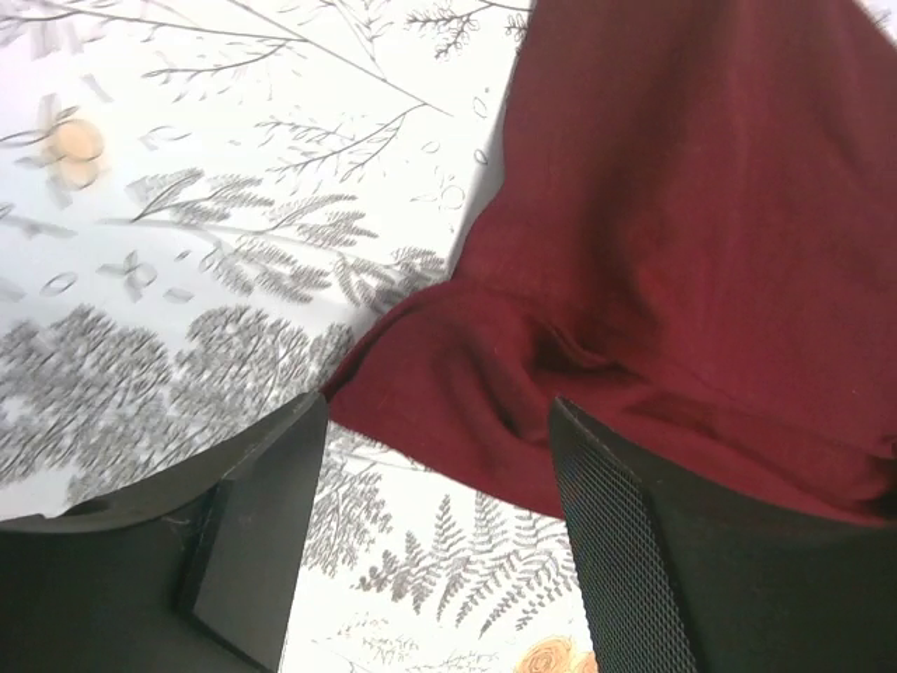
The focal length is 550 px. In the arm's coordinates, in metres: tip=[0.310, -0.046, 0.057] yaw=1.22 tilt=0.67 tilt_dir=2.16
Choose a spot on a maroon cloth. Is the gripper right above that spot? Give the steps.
Maroon cloth: pixel (677, 267)
Where the gripper would land: (384, 358)
Gap right in the image ≈ 0.097 m
Gap up in the image ≈ 0.028 m
Image right, in the arm's axes = (cos(yaw), sin(yaw)) = (cos(1.22), sin(1.22)) = (0.344, 0.939)
Image up, in the arm's axes = (-sin(yaw), cos(yaw)) = (-0.939, 0.344)
Move = gap right × image right + gap up × image up = 0.097 × (0.344, 0.939) + 0.028 × (-0.939, 0.344) = (0.007, 0.101) m
Goal = tip + move = (0.310, -0.046) + (0.007, 0.101) = (0.317, 0.055) m
Distance to move = √(0.007² + 0.101²) = 0.101 m
Lined up (within 0.02 m)? 0.101 ≥ 0.02, so no
